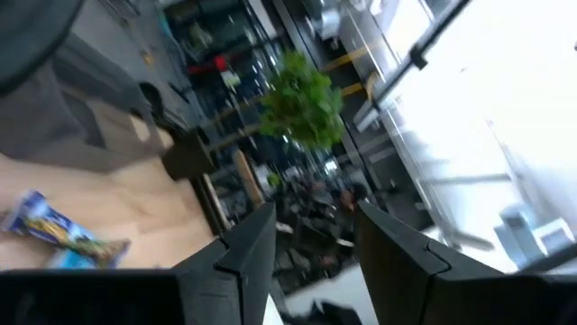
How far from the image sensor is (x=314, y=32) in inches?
164.85

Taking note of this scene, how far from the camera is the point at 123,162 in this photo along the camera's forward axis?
40.5cm

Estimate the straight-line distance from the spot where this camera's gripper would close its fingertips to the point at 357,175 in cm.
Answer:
413.8

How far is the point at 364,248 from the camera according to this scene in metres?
0.092

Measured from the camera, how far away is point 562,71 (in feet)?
6.812

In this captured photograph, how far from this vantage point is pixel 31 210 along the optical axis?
0.254 m

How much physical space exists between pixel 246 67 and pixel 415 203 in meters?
3.061

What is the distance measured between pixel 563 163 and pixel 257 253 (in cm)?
318.6

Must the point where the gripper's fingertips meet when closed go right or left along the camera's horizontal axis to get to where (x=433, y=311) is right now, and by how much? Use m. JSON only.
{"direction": "right", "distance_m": 0.018}

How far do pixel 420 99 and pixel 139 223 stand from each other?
3655 mm

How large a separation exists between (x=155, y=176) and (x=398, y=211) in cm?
403.7

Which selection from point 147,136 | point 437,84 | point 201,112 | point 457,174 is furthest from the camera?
point 201,112

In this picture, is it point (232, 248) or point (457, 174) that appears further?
point (457, 174)

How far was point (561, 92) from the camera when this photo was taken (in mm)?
2143

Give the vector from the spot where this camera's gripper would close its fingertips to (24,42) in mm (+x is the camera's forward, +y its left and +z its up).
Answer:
(166, 263, 136)

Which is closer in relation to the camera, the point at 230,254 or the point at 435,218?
the point at 230,254

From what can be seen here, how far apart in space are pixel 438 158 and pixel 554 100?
155.8 centimetres

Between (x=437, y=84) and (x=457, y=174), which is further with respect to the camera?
(x=457, y=174)

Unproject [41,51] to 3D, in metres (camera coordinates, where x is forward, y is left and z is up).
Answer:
(0.284, 0.245, 0.113)

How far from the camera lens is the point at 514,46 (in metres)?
2.283

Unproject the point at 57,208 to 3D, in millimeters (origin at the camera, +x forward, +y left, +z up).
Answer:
(311, 251, -47)

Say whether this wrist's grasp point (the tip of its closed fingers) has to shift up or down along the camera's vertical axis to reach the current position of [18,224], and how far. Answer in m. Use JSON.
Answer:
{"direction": "down", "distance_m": 0.031}

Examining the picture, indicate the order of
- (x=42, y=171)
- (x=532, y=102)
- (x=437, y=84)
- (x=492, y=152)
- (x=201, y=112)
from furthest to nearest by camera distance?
(x=201, y=112) > (x=437, y=84) > (x=492, y=152) > (x=532, y=102) > (x=42, y=171)

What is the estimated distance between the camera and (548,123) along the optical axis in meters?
2.323

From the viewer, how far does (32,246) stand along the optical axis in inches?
10.45

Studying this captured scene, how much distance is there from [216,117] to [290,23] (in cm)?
171.5

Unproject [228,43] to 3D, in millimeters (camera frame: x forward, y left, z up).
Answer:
(4055, 864, 1697)
